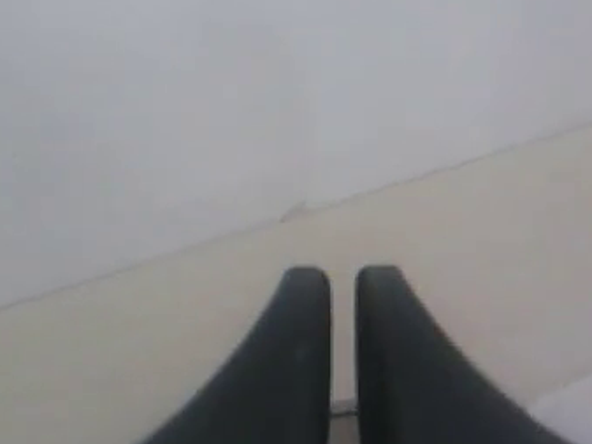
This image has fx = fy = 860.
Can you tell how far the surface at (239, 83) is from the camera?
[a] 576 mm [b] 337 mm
a
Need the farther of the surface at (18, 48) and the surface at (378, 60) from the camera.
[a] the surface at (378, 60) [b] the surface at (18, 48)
a
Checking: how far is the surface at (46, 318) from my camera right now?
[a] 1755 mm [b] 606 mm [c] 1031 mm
b
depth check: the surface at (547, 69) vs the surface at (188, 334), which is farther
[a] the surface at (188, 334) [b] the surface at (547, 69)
b
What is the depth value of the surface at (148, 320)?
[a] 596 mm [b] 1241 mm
a
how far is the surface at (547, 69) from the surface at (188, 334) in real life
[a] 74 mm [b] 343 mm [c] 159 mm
b
